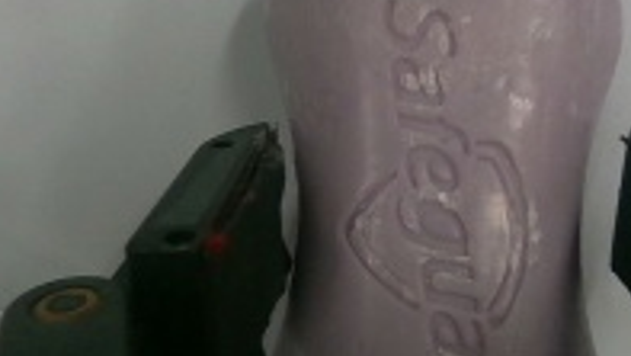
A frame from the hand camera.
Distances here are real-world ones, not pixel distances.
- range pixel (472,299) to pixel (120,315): 4cm
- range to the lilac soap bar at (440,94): 7cm
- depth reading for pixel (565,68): 7cm
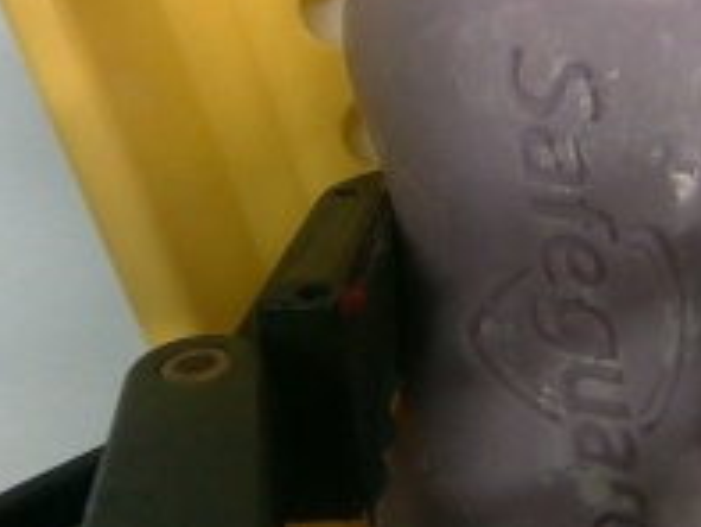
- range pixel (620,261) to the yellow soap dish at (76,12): 6cm
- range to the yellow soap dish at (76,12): 8cm
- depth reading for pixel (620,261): 7cm
